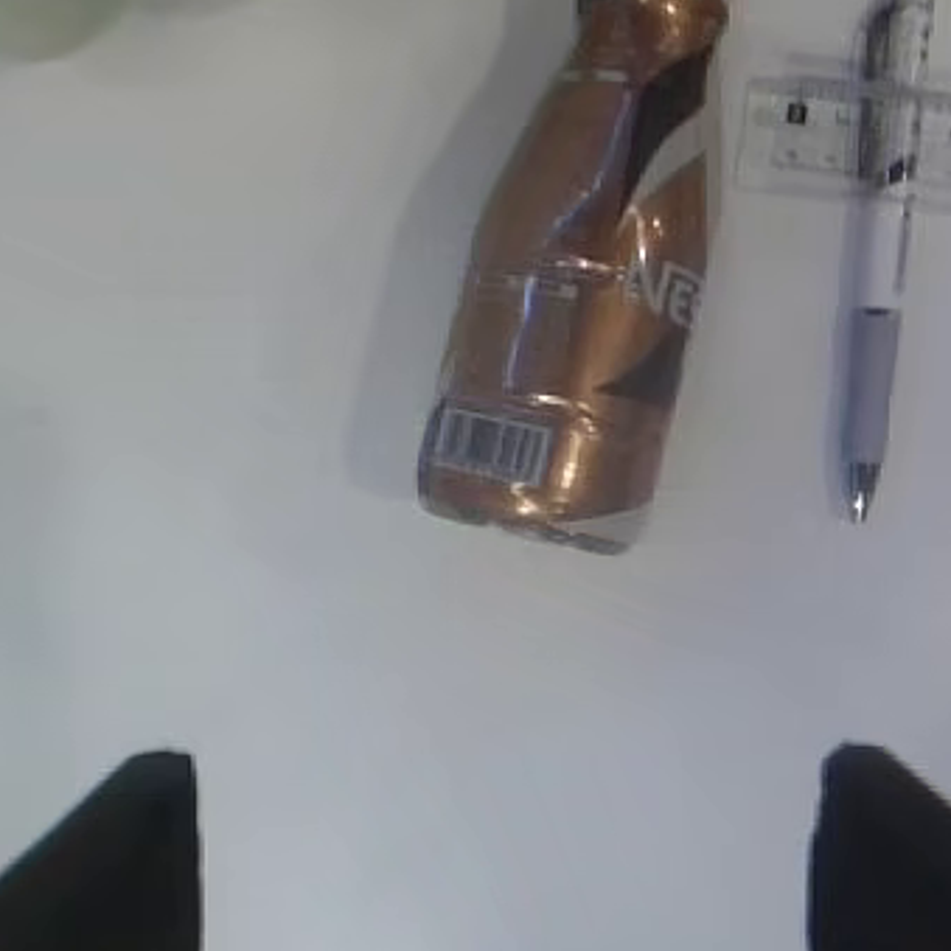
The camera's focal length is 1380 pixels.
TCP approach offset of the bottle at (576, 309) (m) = 0.205
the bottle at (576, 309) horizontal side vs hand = right
